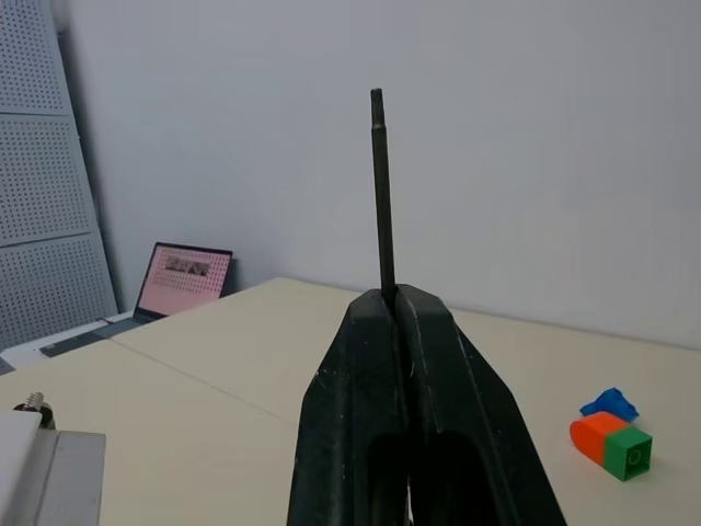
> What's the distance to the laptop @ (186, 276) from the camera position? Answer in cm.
around 103.4 cm
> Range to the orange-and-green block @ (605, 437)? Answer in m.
around 0.341 m
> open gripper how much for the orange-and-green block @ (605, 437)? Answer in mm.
around 39 mm
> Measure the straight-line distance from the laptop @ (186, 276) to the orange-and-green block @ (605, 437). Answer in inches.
around 36.0 in
